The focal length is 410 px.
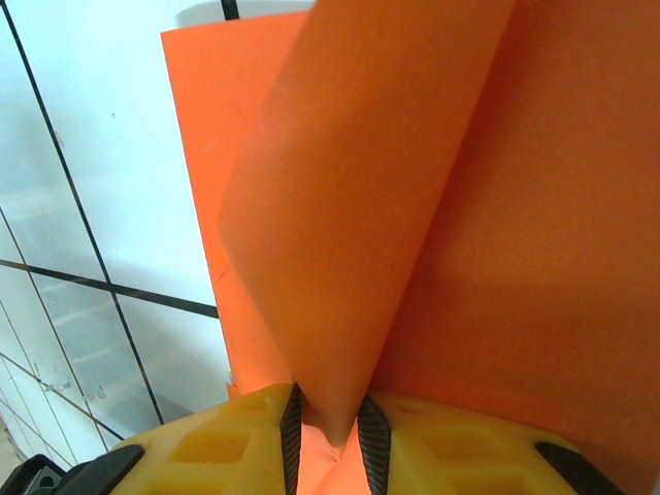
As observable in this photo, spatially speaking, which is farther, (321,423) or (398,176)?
(321,423)

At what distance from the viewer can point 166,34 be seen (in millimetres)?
83

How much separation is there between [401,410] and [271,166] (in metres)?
0.050

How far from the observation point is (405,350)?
7.7 centimetres

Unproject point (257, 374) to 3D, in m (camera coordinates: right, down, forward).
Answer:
(-0.019, 0.032, 0.107)

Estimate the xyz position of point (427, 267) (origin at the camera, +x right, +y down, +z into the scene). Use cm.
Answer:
(1.6, 0.3, 6.8)

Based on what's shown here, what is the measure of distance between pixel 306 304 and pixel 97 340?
151mm

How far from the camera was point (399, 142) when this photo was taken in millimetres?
59

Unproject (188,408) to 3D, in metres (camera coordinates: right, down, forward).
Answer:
(-0.053, 0.059, 0.152)

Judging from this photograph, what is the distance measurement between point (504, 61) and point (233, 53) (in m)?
0.047

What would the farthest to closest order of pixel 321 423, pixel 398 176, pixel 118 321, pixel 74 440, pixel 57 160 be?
pixel 74 440 > pixel 118 321 > pixel 57 160 > pixel 321 423 > pixel 398 176

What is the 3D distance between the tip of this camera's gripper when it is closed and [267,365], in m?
0.021

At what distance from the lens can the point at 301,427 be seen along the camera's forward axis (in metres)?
0.097

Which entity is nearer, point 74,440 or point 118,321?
point 118,321

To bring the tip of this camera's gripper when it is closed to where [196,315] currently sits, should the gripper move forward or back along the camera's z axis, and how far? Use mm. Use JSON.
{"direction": "forward", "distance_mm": 29}

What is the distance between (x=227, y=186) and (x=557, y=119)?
59mm

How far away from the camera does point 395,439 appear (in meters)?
0.067

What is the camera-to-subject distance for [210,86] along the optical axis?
0.259ft

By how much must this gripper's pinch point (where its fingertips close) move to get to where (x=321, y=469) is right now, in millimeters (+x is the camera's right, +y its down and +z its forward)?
(-4, 20, 8)

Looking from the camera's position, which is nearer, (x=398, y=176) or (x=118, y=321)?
(x=398, y=176)

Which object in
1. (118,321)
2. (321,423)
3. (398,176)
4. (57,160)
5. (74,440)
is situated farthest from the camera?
(74,440)

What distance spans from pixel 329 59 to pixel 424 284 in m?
0.039

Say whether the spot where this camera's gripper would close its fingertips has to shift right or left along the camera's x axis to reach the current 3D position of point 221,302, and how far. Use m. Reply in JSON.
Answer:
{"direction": "left", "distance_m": 0.030}

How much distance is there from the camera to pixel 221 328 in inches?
4.56

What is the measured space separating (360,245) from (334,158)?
1.5 centimetres

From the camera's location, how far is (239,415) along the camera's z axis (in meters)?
0.073

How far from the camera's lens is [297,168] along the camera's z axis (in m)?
0.070
